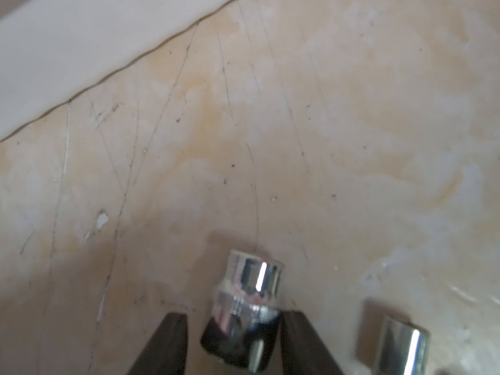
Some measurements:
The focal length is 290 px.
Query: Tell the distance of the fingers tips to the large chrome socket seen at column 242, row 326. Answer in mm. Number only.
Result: 6
